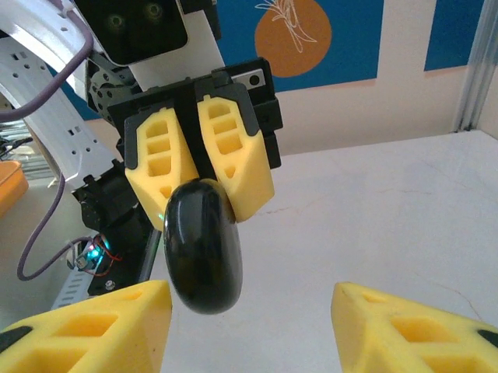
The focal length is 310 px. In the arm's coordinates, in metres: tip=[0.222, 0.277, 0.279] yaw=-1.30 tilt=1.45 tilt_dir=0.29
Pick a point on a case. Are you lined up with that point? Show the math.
Case: pixel (202, 245)
Spot straight below the gripper: below the image
Offset right in the image ≈ -0.014 m
Offset up in the image ≈ 0.009 m
Image right, in the arm's axes = (cos(yaw), sin(yaw)) = (cos(-1.30), sin(-1.30)) = (0.267, -0.964)
Image up, in the arm's axes = (-sin(yaw), cos(yaw)) = (0.964, 0.267)
Move = offset right × image right + offset up × image up = -0.014 × (0.267, -0.964) + 0.009 × (0.964, 0.267) = (0.005, 0.016) m
New position = tip + move = (0.222, 0.277) + (0.005, 0.016) = (0.227, 0.293) m
Distance to move = √(0.005² + 0.016²) = 0.017 m
Lined up (within 0.02 m)? 0.017 < 0.02, so yes
